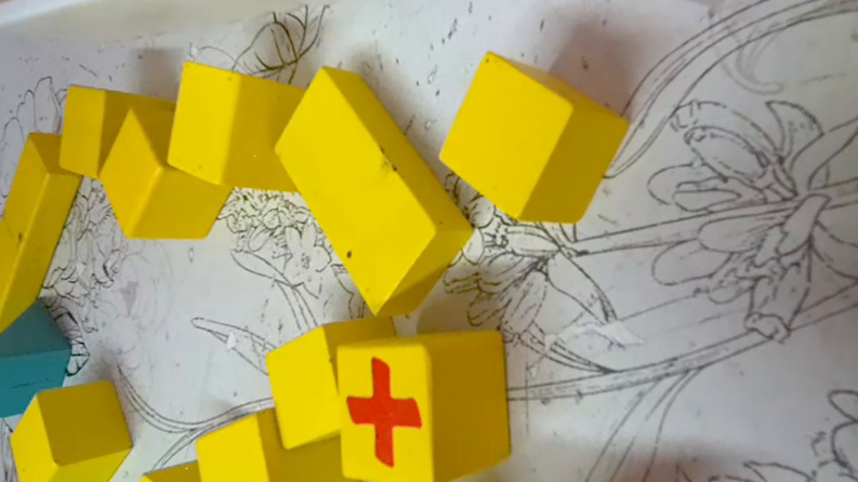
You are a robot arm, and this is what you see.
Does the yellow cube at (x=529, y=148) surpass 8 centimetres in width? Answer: no
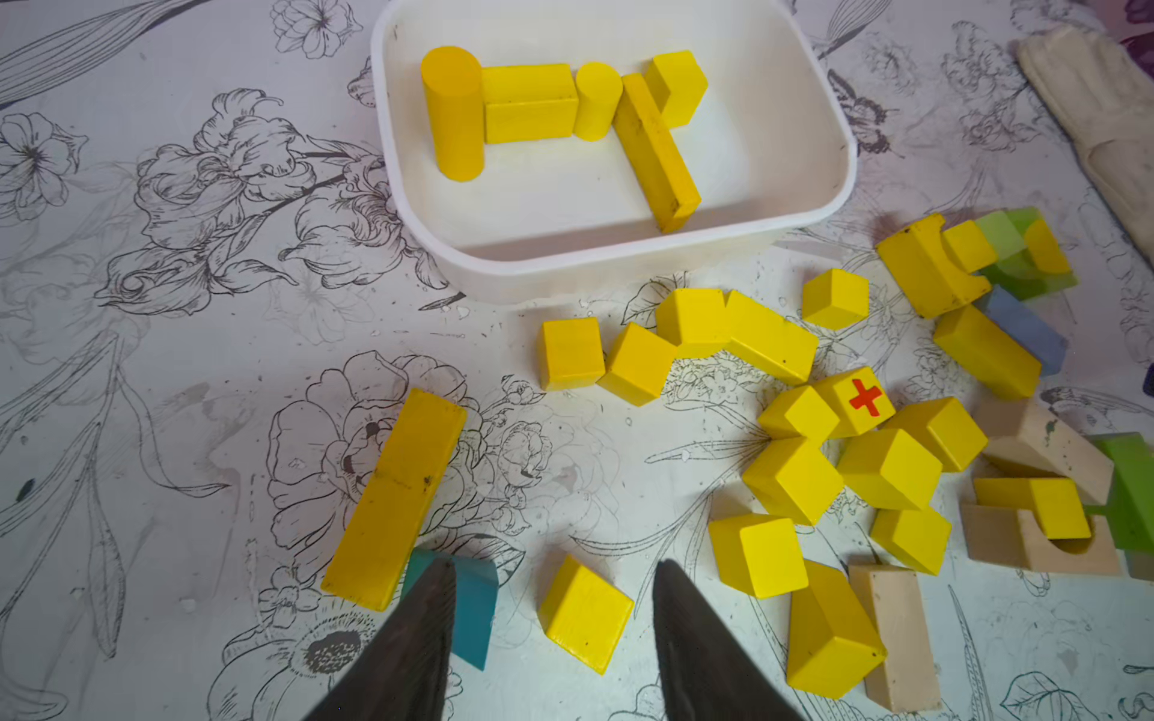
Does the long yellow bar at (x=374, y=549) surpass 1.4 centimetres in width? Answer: yes
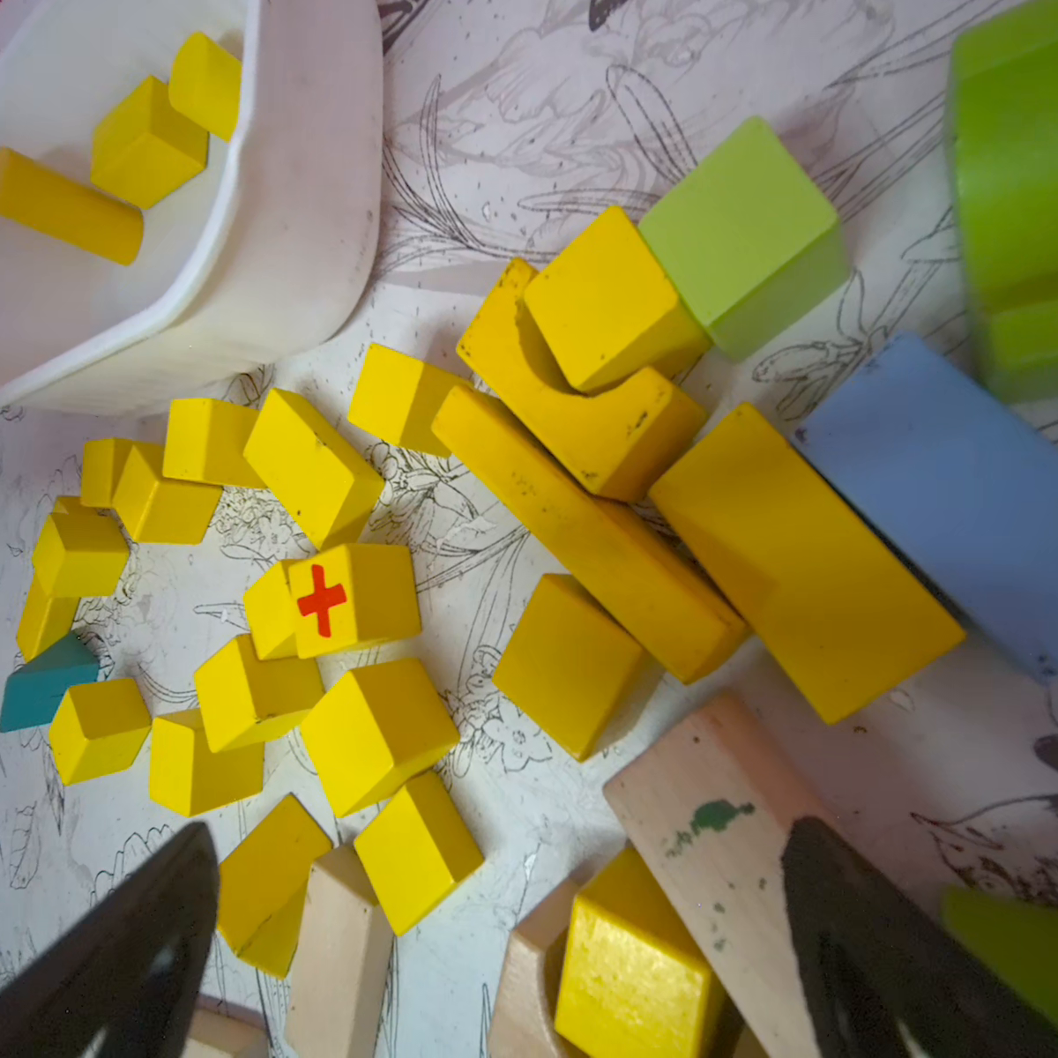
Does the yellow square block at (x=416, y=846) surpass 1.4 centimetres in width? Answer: yes
